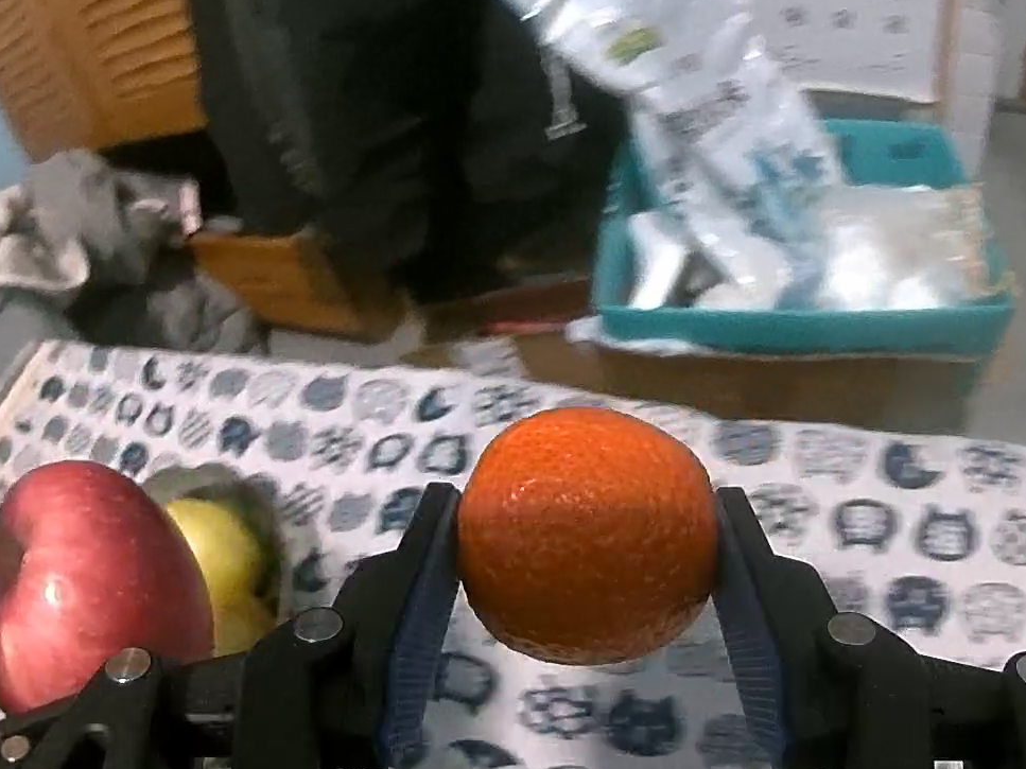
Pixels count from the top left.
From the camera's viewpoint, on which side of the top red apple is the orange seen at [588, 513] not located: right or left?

Left.

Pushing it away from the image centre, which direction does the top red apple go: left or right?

Left.

